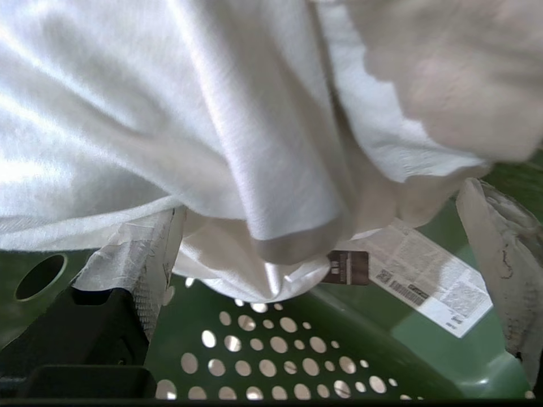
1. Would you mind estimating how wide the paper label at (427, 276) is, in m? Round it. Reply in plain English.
The physical width of the paper label at (427, 276) comes out to 0.07 m.
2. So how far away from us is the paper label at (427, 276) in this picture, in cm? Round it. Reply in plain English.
From the viewpoint of this photo, the paper label at (427, 276) is 36 cm away.
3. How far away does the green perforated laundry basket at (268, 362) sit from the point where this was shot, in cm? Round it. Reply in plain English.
The green perforated laundry basket at (268, 362) sits 31 cm from the camera.
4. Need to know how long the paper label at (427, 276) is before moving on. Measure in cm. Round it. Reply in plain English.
The longest measurement of the paper label at (427, 276) is around 14 cm.
